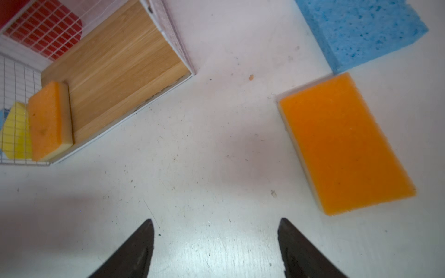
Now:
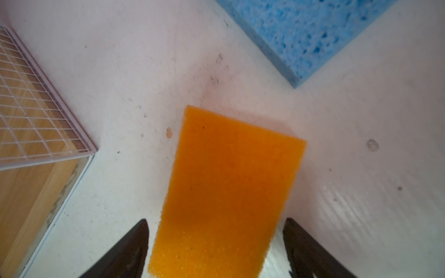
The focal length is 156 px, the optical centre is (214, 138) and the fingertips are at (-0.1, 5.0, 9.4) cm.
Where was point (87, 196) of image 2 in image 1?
[174, 100]
